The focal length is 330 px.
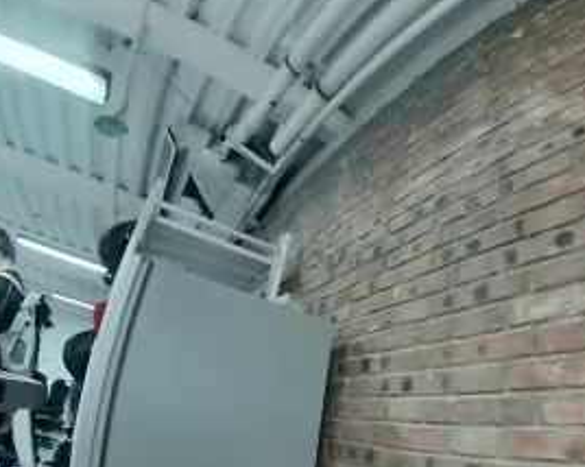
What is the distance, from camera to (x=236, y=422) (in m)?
0.681

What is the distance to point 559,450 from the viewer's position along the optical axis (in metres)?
0.294

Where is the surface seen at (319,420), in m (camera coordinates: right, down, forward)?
(0.048, 0.472, 0.761)

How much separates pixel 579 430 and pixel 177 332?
78.0 cm

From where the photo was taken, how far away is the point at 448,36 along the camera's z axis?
1.156 metres

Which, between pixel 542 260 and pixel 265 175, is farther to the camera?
pixel 265 175

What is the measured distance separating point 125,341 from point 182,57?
1514 millimetres

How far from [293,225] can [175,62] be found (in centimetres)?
119.4

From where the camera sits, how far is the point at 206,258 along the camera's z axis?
1.573m

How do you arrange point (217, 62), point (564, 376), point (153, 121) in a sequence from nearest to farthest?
point (564, 376) → point (217, 62) → point (153, 121)

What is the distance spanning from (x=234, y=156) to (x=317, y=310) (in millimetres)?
1241

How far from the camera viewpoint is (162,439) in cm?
60.5

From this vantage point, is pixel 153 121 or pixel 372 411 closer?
pixel 372 411

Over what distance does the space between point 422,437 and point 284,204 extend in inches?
69.50

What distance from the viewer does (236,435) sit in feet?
2.188

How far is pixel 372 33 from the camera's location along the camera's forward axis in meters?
1.157

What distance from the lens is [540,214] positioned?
52.1cm

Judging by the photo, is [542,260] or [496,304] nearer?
[542,260]

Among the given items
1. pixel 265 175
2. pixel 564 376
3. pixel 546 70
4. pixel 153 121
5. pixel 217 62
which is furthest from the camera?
pixel 153 121

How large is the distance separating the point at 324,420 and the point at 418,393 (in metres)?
0.380

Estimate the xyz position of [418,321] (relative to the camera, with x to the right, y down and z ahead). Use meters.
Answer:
(0.281, 0.196, 0.695)

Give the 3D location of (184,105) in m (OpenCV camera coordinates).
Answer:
(-0.706, -0.822, 2.231)

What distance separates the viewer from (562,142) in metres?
0.541
